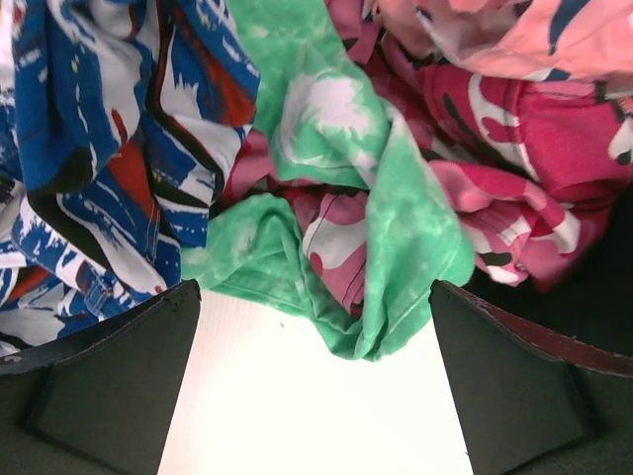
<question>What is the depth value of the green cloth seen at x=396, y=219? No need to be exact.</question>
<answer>20 cm</answer>
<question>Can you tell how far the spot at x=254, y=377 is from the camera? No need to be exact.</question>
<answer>37 cm</answer>
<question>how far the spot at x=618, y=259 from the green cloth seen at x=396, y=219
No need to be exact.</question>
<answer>15 cm</answer>
